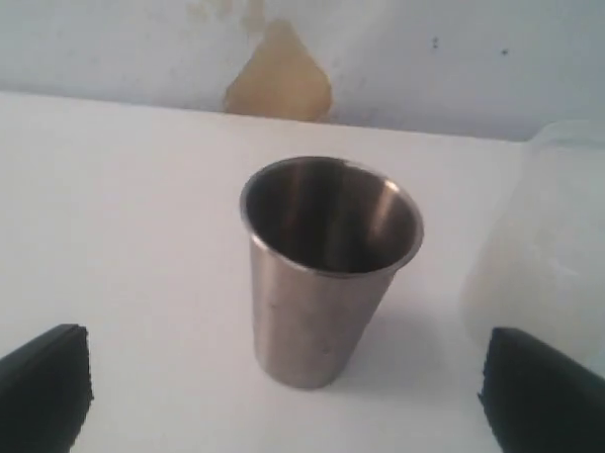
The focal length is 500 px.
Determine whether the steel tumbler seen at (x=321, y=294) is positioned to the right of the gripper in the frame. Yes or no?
yes
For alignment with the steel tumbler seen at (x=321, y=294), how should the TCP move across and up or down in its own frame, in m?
right: 0.016 m; down: 0.033 m
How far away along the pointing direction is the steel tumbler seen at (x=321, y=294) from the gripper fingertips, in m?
around 0.089 m
